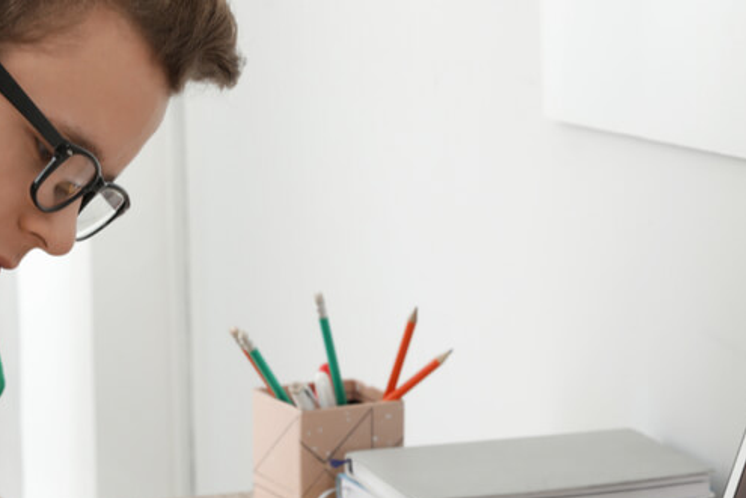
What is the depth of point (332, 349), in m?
1.327
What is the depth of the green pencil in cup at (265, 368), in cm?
131.8
